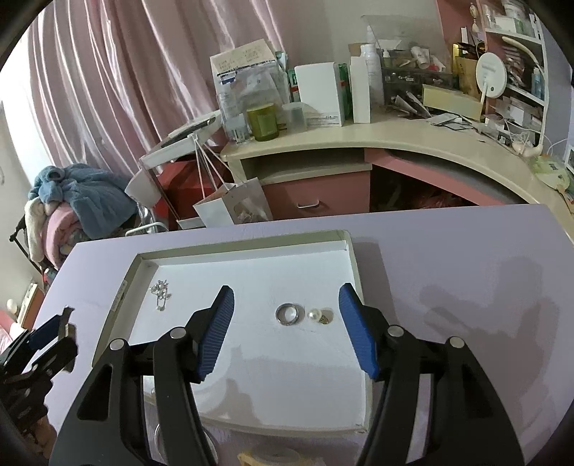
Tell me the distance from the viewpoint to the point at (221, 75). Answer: Roughly 535 mm
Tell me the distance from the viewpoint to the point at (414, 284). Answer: Roughly 190 mm
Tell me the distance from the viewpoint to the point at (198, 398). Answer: Roughly 150 mm
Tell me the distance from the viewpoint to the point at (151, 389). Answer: Roughly 155 mm
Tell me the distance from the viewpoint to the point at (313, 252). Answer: Roughly 243 mm
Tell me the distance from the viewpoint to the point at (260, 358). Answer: Roughly 173 mm
